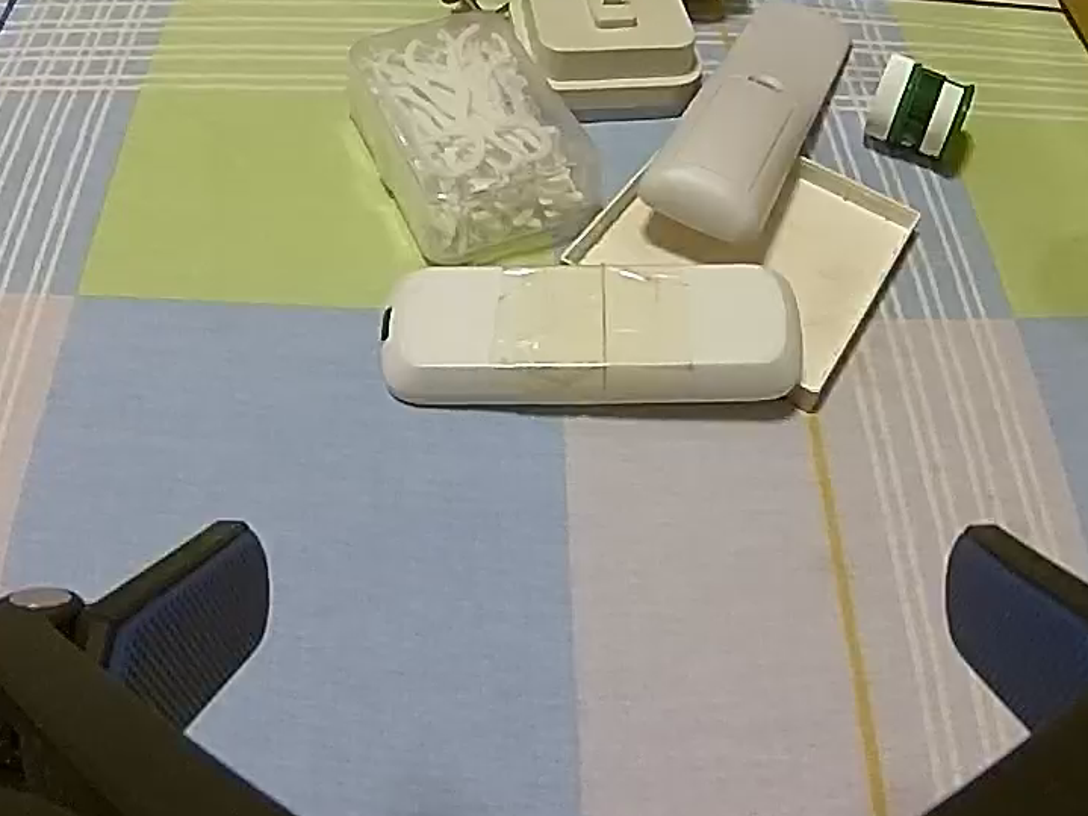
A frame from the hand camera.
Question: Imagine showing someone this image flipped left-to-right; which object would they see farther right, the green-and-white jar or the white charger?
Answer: the white charger

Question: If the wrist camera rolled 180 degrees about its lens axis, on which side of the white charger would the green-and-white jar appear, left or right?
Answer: left

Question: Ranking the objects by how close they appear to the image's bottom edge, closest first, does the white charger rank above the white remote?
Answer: no

